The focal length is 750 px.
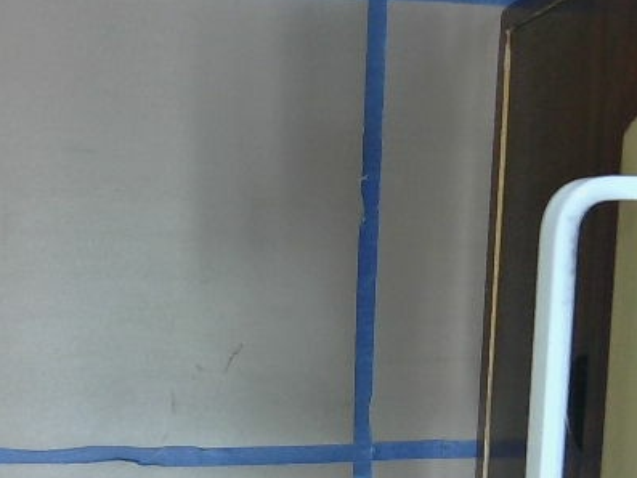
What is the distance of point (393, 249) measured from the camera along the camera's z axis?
1.322 ft

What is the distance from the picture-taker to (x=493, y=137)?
0.403 metres

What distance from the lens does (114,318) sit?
15.39 inches

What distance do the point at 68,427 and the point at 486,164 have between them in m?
0.263

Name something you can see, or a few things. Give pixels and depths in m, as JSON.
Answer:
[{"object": "white handle", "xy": [543, 422], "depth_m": 0.267}]

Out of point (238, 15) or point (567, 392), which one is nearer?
point (567, 392)

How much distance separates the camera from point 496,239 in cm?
39.5

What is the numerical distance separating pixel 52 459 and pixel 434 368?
21.1 cm

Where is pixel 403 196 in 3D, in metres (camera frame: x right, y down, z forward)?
(0.045, -0.022, 0.400)

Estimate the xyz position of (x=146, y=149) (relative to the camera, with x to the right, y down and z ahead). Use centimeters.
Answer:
(-8.7, -4.5, 38.5)

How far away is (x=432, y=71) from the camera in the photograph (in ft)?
1.297

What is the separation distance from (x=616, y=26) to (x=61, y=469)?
1.110 feet

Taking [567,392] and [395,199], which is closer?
[567,392]

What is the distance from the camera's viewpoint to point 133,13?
1.239 feet

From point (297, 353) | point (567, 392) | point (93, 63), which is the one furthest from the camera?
point (297, 353)

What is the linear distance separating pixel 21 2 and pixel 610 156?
0.282 m

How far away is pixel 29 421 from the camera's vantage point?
0.391 metres

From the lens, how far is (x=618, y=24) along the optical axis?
278mm
